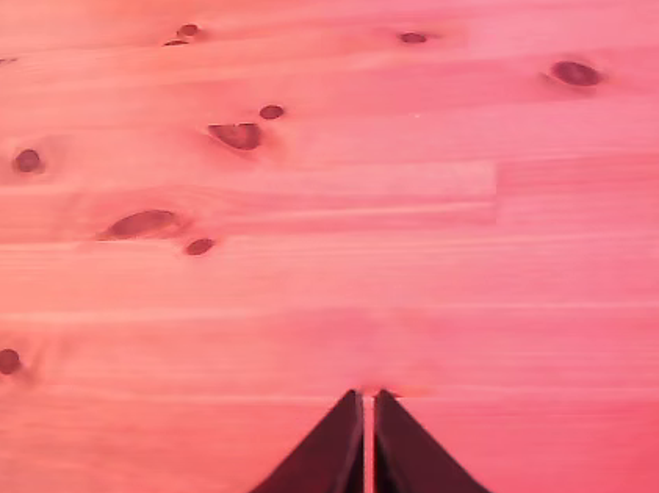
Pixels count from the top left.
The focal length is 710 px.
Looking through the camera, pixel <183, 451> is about 287 millimetres away.
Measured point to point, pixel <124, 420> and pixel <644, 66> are 330 millimetres apart.
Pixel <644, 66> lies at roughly 397 millimetres from the camera.
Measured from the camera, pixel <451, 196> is 357 millimetres away.
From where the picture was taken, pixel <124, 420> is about 303 millimetres away.
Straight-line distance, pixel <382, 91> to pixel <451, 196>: 100 millimetres.
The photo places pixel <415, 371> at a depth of 293 millimetres.
